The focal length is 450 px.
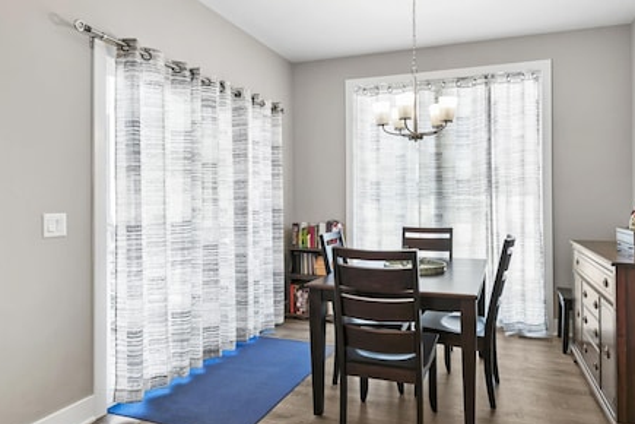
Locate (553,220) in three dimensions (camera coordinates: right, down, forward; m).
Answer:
(2.18, 0.07, 4.02)

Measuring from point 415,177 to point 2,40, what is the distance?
3.41m

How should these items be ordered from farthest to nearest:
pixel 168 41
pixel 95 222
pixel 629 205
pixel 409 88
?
1. pixel 409 88
2. pixel 629 205
3. pixel 168 41
4. pixel 95 222

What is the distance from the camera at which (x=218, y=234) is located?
3531 mm

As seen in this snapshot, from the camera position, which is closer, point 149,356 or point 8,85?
point 8,85

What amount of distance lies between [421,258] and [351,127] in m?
1.79

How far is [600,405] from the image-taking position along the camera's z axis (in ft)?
8.47

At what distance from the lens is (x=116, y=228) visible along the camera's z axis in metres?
2.75

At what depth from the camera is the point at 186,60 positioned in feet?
11.0

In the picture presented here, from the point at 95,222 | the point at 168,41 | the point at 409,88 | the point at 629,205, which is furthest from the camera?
the point at 409,88

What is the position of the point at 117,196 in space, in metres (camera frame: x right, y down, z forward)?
(-1.19, -0.09, 2.74)

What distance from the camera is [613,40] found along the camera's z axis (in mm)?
3841

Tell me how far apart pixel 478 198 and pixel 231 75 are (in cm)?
253

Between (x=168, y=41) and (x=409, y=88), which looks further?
(x=409, y=88)

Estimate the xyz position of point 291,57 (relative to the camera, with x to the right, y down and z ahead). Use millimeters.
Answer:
(-275, -1663, 4835)

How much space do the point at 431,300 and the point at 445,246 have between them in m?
1.56

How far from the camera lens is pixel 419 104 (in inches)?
176

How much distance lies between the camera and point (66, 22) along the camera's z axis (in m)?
2.45

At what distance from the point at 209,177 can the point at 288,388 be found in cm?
163

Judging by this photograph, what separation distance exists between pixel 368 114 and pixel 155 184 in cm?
252

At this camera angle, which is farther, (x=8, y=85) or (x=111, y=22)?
(x=111, y=22)

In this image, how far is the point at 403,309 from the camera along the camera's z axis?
2.16 metres

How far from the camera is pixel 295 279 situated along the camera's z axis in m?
4.79
